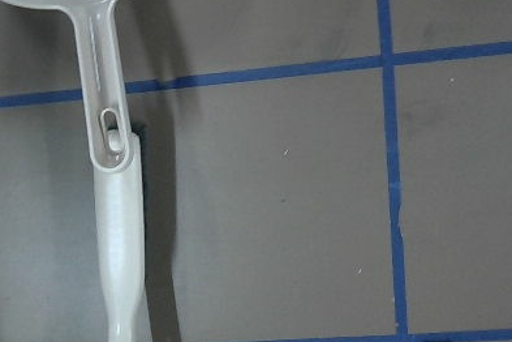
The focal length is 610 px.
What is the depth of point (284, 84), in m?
0.506
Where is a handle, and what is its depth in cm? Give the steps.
Pixel: (117, 191)
Endpoints: (104, 294), (141, 292)
Size in pixels = sqrt((141 - 104)^2 + (294 - 292)^2) = 37 px
Real size: about 3.0 cm
Depth = focal length * real size / size in pixels = 610 * 3.0 / 37 = 49.5 cm
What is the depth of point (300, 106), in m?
0.507
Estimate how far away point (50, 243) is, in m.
0.551
